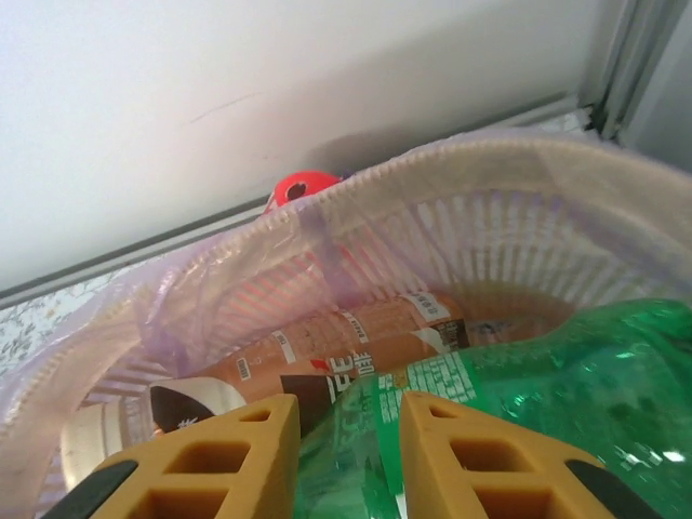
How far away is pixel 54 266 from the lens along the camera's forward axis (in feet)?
2.048

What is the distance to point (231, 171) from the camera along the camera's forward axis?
0.514 m

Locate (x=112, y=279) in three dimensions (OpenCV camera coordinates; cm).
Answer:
(-30.7, 2.8, 55.6)

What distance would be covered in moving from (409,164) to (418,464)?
8.8 centimetres

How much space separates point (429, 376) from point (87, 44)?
14.67 inches

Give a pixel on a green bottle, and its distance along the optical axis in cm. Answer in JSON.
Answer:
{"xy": [519, 401], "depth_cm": 12.7}

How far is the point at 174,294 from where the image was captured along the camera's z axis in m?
0.157

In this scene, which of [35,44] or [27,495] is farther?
[35,44]

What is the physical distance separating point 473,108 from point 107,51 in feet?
1.221

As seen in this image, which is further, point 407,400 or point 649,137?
point 649,137

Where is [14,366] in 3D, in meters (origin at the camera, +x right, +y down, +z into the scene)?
(-0.439, 0.142, 0.557)

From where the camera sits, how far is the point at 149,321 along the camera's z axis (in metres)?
0.161

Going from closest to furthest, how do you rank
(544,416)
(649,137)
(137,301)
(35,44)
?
(544,416)
(137,301)
(35,44)
(649,137)

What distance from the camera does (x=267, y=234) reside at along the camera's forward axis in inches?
5.72

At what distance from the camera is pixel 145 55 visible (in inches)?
14.05

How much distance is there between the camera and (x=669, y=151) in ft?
1.388

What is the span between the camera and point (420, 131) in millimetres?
512

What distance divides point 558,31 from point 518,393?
0.420 meters

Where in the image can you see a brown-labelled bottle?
(362, 341)
